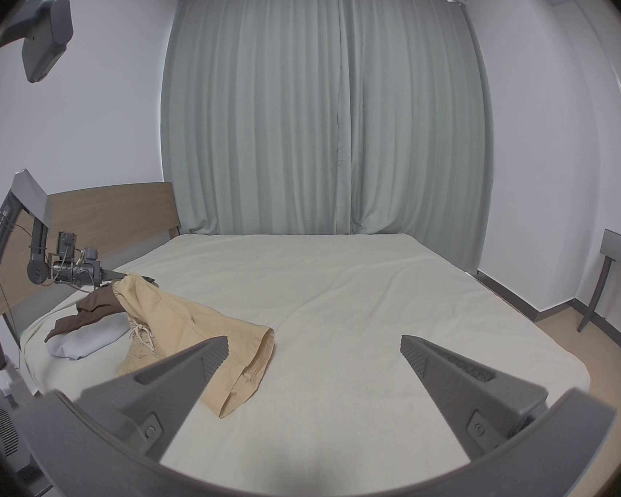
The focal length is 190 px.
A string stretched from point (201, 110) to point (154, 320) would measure 1591 mm.
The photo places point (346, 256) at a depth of 1012 mm.
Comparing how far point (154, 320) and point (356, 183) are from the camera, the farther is point (356, 183).
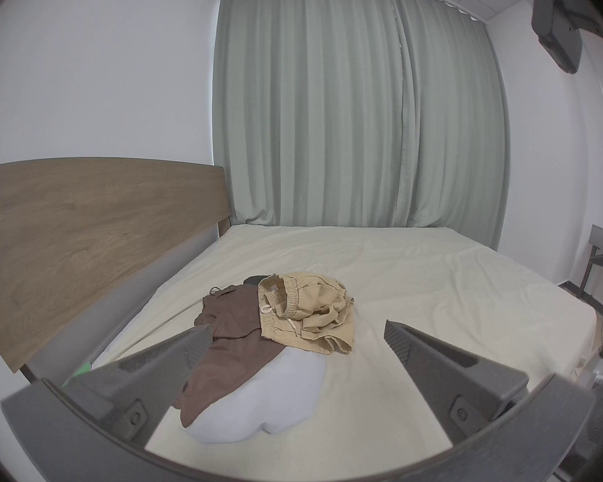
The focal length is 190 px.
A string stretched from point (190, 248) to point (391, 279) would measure 998 mm.
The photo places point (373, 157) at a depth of 1336 mm.
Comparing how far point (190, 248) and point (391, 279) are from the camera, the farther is point (190, 248).
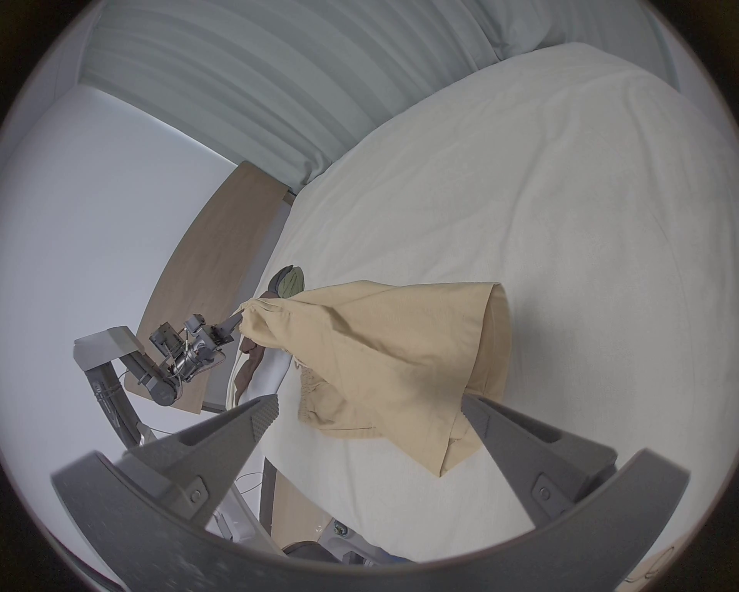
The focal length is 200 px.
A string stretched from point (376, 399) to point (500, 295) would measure 176 mm.
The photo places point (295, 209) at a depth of 1141 mm.
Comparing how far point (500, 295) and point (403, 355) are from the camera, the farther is point (403, 355).
